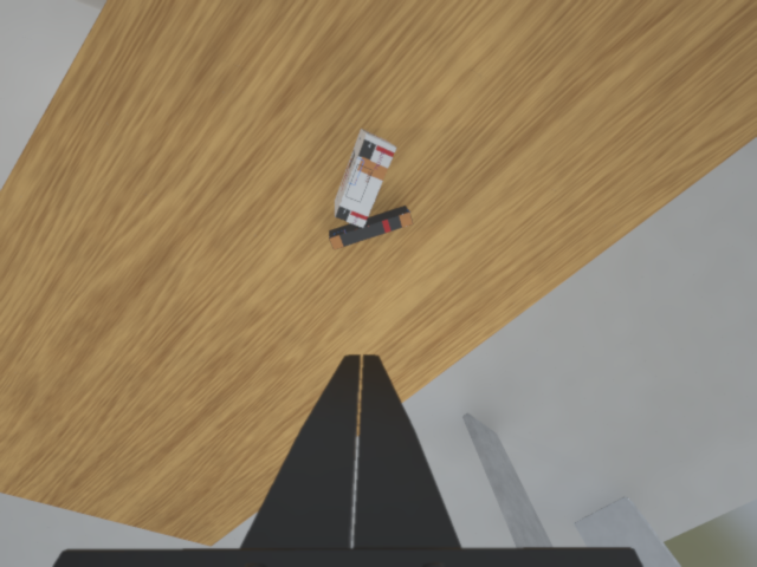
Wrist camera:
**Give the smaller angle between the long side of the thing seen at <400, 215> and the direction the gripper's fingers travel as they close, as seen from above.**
16 degrees

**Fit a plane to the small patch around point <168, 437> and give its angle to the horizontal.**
0 degrees

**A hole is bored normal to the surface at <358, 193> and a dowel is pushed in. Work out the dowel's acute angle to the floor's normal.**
0 degrees

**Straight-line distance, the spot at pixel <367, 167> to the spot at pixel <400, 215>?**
0.09 m

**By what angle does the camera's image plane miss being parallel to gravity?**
60 degrees

